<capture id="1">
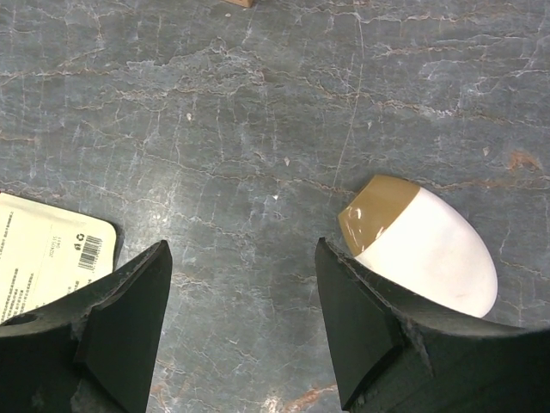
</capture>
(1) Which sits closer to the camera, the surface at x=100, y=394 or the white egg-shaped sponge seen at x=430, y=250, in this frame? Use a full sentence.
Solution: Depth-wise, of the surface at x=100, y=394 and the white egg-shaped sponge seen at x=430, y=250, the nearer is the surface at x=100, y=394.
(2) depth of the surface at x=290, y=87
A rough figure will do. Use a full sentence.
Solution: Along the camera's viewing axis, the surface at x=290, y=87 is 10 inches out.
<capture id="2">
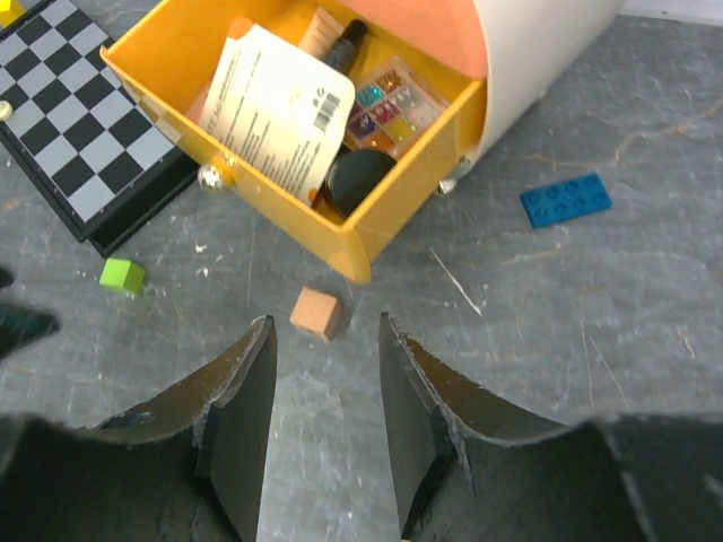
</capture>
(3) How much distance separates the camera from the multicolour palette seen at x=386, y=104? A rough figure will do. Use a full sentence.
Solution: The camera is separated from the multicolour palette seen at x=386, y=104 by 14 inches.
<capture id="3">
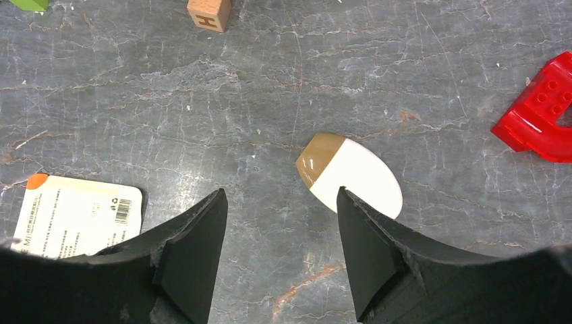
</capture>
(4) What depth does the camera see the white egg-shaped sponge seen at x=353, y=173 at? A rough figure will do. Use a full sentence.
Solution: The distance from the camera to the white egg-shaped sponge seen at x=353, y=173 is 10 inches.
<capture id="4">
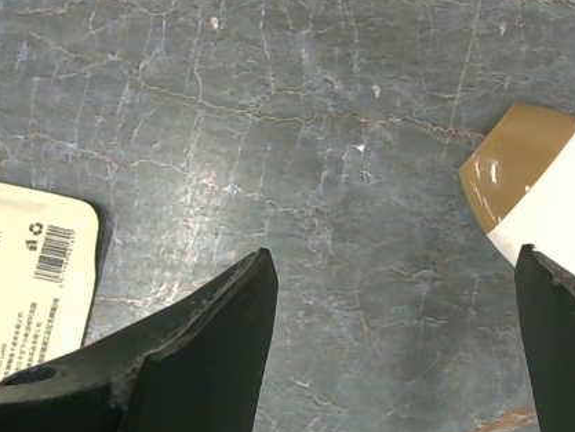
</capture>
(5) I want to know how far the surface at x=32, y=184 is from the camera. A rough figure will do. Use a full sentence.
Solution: The depth of the surface at x=32, y=184 is 11 inches.
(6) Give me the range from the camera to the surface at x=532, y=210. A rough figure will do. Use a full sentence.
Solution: From the look of it, the surface at x=532, y=210 is 8 inches from the camera.
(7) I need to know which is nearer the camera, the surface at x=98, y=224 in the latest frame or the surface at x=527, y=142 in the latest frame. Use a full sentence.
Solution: For the surface at x=98, y=224 in the latest frame versus the surface at x=527, y=142 in the latest frame, closer to the camera is the surface at x=527, y=142 in the latest frame.
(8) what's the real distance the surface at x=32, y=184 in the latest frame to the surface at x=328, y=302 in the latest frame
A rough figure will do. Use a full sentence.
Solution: The distance separating the surface at x=32, y=184 in the latest frame and the surface at x=328, y=302 in the latest frame is roughly 5 inches.
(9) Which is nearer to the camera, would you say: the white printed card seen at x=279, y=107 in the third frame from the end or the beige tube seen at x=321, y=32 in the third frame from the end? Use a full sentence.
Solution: Of the white printed card seen at x=279, y=107 in the third frame from the end and the beige tube seen at x=321, y=32 in the third frame from the end, nearest the camera position is the white printed card.
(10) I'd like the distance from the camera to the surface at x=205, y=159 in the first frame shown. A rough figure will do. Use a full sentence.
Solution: Seen from the camera, the surface at x=205, y=159 in the first frame shown lies at a depth of 10 inches.
